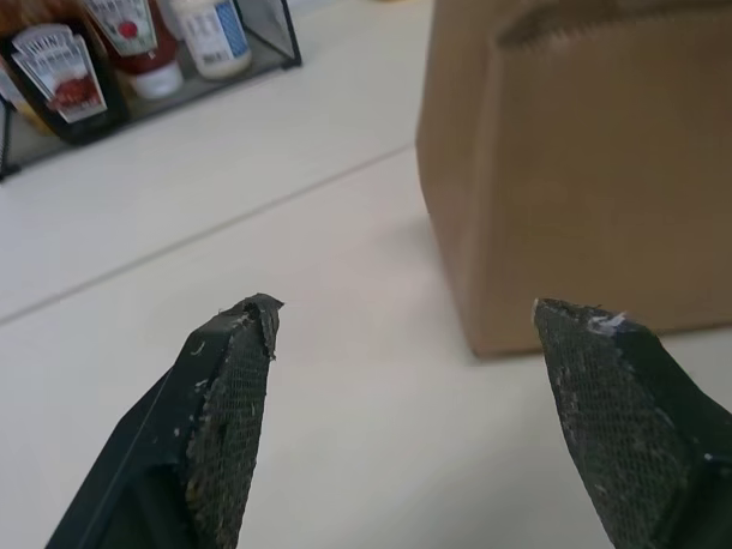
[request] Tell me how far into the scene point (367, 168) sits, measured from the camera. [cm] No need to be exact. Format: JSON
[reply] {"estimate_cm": 32}
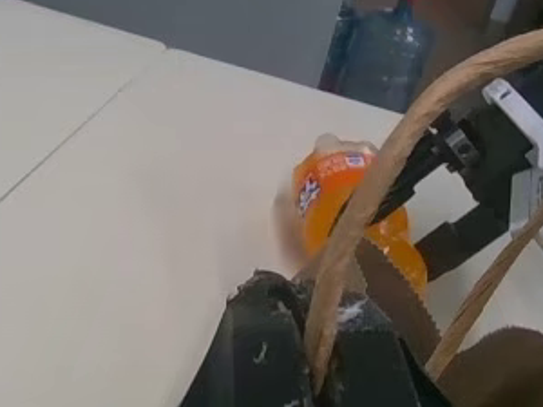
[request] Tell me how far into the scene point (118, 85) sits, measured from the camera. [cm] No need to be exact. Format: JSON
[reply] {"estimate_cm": 57}
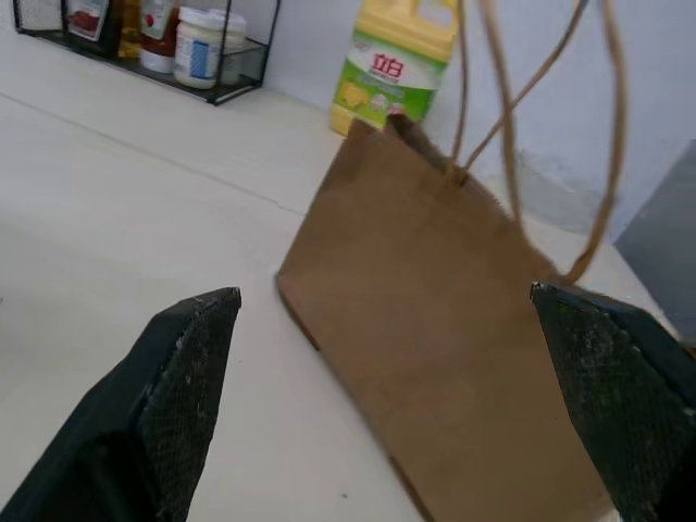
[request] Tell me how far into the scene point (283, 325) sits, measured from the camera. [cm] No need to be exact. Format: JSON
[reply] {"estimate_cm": 28}
